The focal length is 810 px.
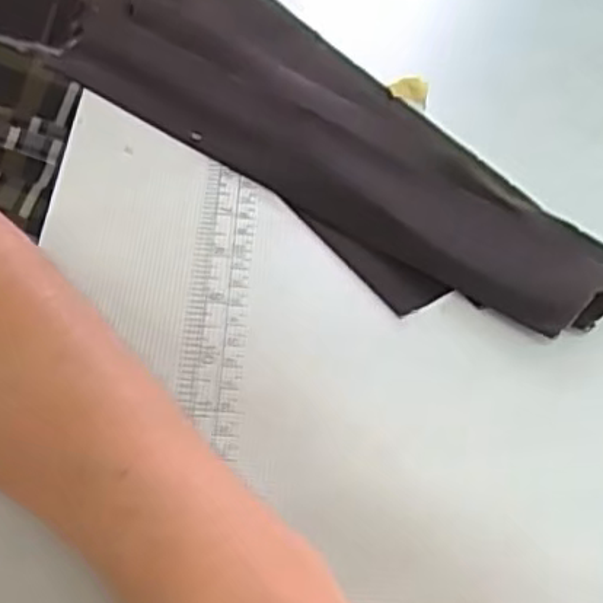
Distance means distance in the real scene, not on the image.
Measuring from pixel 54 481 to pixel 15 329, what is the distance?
0.151 ft

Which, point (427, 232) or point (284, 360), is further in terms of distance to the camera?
point (427, 232)

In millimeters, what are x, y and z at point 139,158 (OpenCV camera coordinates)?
(-74, -65, 376)

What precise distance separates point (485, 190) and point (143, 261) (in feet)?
0.483

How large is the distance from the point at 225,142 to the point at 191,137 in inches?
0.68

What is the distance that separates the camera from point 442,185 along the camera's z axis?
1.166 feet

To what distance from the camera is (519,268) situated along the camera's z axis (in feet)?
1.055

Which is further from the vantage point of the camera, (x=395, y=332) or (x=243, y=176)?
(x=243, y=176)

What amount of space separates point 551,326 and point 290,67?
19.6 cm

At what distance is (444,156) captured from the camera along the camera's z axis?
1.213 feet

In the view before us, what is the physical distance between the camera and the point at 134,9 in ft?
1.463

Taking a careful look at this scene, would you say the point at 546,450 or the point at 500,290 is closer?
the point at 546,450

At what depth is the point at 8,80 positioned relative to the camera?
0.535 m

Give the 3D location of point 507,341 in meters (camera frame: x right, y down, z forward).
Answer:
(0.076, 0.015, 0.305)

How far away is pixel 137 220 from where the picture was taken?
1.134ft

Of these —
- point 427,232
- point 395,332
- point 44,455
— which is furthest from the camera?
point 427,232

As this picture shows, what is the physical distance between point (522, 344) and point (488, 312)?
1.9 cm

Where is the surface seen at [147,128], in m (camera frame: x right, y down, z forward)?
(-0.072, -0.080, 0.387)

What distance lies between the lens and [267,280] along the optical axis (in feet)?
1.068

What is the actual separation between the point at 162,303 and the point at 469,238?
12.5cm

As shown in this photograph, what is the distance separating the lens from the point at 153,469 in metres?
0.210

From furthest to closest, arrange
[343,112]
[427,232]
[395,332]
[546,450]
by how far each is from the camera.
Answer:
[343,112] → [427,232] → [395,332] → [546,450]

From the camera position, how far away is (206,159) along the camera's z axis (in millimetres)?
374
